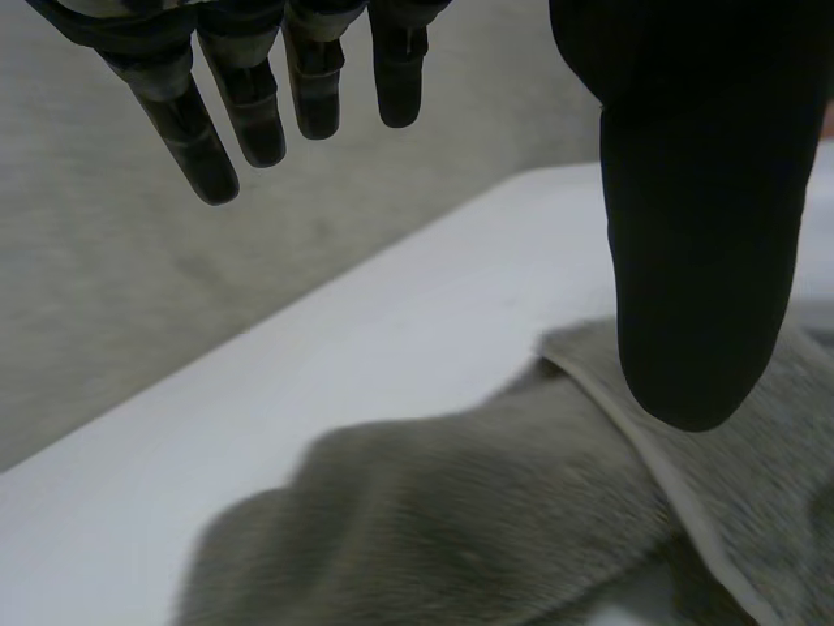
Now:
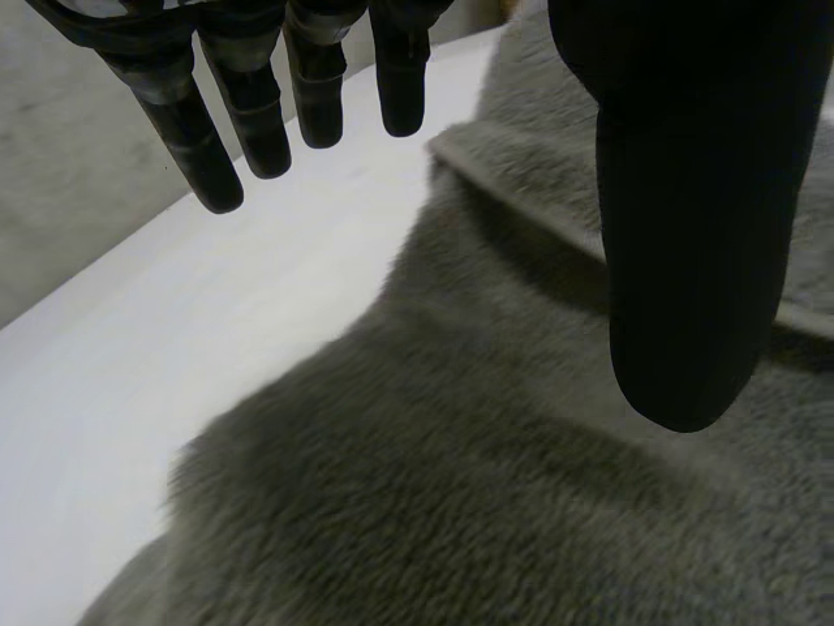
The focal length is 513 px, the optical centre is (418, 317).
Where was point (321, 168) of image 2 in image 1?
[480, 281]
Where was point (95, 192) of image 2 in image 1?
[277, 261]
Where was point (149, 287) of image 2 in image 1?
[313, 367]
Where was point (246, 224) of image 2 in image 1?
[406, 325]
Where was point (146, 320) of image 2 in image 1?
[310, 403]
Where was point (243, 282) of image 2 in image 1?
[402, 391]
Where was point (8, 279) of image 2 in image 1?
[196, 327]
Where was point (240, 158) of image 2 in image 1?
[399, 245]
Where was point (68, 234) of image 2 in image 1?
[248, 294]
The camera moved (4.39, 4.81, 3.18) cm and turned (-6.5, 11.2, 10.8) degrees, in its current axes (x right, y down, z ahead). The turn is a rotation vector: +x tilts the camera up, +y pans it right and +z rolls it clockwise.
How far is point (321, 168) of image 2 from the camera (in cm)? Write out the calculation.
In image 1: (480, 281)
Lens distortion: small
With the camera's turn undone = (480, 281) rotated by (6.5, -11.2, -10.8) degrees = (367, 220)
Parallax in y = 220 - 168 = 52 px
Pixels from centre = 220 - 317 = -97 px
Depth = (focal length * move down - pixels from centre * move ahead) / parallax = (513 * 4.81 - (-97) * 3.18) / 52 = (2467.53 - (-308.46)) / 52 = 2775.99 / 52 = 53.4 cm
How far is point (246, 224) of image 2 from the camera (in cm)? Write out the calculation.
In image 1: (406, 325)
Lens distortion: small
With the camera's turn undone = (406, 325) rotated by (6.5, -11.2, -10.8) degrees = (300, 278)
Parallax in x = 300 - 246 = 54 px
Pixels from centre = 300 - 418 = -118 px
Depth = (focal length * move right - pixels from centre * move ahead) / parallax = (513 * 4.39 - (-118) * 3.18) / 54 = (2252.07 - (-375.24)) / 54 = 2627.31 / 54 = 48.7 cm
